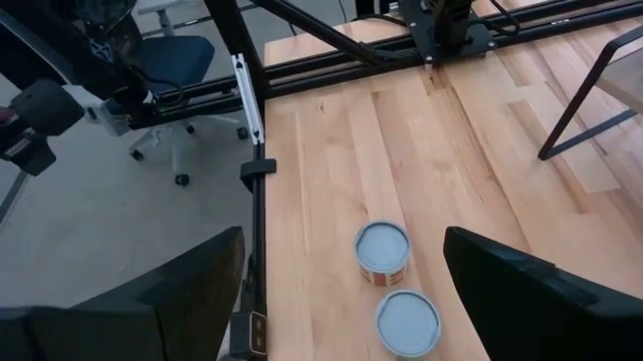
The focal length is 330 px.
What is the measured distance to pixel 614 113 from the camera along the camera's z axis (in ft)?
1.532

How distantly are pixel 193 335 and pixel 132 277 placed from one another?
164.6 cm

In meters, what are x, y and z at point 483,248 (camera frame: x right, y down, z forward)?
(0.045, 0.018, 0.088)

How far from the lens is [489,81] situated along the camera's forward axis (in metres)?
0.545

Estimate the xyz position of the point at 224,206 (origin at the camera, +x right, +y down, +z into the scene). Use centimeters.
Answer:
(-45.3, 11.2, 156.3)

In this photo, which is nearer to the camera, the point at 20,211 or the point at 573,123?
the point at 573,123

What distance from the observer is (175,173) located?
1680mm

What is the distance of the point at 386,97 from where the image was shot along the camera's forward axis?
0.570 m

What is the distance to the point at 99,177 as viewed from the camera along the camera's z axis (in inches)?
72.36

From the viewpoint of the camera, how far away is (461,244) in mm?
99

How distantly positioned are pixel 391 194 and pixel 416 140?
4.10 inches

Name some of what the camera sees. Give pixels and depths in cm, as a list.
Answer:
- tabletop cans (382,252): 37.2 cm

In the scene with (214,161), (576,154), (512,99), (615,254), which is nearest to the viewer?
(615,254)

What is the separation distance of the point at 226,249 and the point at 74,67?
0.608m

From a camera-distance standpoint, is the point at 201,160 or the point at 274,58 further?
the point at 201,160

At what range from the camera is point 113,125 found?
4.563 feet

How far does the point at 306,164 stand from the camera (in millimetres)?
524

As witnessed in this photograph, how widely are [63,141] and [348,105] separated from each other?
2268mm
